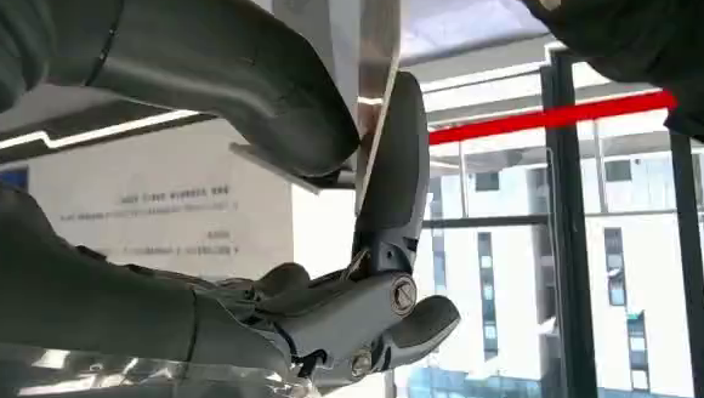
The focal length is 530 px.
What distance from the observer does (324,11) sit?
1351mm

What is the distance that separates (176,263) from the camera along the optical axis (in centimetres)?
385.4

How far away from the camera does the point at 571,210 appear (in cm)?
328.9

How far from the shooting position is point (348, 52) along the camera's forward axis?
4.566 ft
